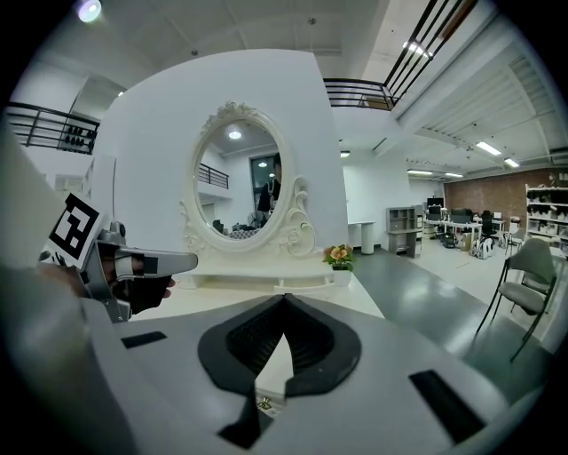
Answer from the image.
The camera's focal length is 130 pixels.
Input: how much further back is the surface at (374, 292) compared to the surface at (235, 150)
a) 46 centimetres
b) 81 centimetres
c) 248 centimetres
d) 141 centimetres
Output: b
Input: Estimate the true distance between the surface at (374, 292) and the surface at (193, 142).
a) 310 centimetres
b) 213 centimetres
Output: b
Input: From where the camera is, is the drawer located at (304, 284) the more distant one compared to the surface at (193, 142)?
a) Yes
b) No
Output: b
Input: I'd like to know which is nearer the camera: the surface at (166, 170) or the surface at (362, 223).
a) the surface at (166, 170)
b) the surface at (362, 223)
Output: a
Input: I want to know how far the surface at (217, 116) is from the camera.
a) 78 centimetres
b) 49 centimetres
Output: b
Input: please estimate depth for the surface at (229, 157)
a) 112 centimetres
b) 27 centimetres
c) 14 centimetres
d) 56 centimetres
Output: d
